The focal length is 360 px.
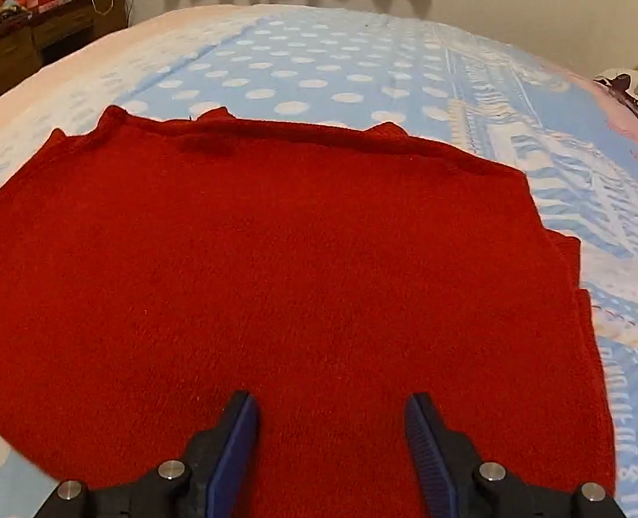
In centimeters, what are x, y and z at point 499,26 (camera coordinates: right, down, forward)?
(92.4, -127.3, 144.3)

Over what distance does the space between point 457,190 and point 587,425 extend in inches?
6.05

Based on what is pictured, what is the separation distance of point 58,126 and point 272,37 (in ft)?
1.290

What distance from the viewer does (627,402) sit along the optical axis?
0.125m

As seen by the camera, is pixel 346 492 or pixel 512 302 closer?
pixel 346 492

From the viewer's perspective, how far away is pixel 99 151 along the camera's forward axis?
23.9cm

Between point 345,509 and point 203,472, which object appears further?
point 345,509

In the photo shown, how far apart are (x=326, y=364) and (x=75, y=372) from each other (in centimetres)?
10.6

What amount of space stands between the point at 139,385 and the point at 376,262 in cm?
11.4

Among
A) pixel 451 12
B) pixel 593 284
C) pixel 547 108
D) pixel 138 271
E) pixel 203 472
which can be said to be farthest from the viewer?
pixel 451 12

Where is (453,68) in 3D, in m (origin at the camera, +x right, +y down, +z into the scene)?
(0.205, -0.305, 0.482)

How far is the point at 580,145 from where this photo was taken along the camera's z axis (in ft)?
1.141

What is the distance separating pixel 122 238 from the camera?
0.176 m

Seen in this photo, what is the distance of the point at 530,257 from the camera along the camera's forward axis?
6.73 inches

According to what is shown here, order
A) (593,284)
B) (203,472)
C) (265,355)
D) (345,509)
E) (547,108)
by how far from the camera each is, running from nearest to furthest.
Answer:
(203,472) < (345,509) < (265,355) < (593,284) < (547,108)

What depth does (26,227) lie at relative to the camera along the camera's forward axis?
0.180 meters

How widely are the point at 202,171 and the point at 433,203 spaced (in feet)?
0.470

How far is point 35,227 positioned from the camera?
0.180m

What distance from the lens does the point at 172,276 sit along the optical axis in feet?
0.515

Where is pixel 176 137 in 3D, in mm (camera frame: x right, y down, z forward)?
(-107, -95, 249)

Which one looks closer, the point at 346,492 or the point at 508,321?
the point at 346,492

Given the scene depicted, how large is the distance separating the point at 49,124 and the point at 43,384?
0.388 metres

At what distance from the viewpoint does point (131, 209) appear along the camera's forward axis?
7.61 inches
